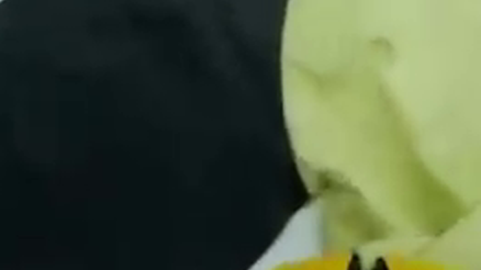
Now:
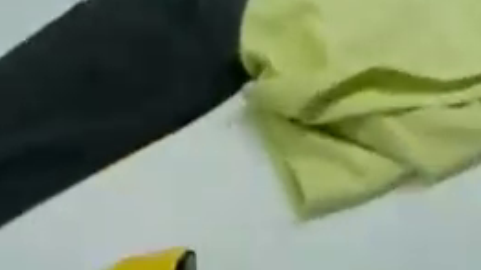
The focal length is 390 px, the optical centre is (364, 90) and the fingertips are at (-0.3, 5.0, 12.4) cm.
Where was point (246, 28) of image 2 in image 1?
[291, 74]
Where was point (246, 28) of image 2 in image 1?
[291, 74]
